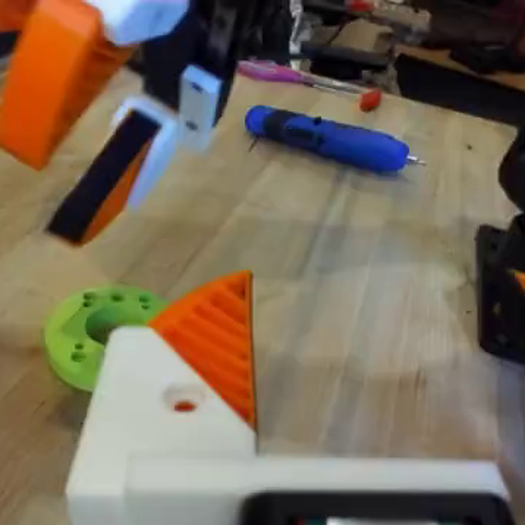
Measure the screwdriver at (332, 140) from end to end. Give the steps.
True span ≈ 23.9 cm
Endpoints: (245, 118), (422, 163)
Span in pixels = √((422 − 245)² + (163 − 118)²) = 183 px
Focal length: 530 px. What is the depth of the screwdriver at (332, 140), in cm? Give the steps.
Distance = focal length × true span ÷ span in pixels = 530 × 23.9 ÷ 183 = 69.2 cm
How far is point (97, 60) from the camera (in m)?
0.183
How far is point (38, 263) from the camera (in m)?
0.427
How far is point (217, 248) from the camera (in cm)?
48.2
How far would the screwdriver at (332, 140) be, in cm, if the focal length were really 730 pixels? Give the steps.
Distance = focal length × true span ÷ span in pixels = 730 × 23.9 ÷ 183 = 95.3 cm
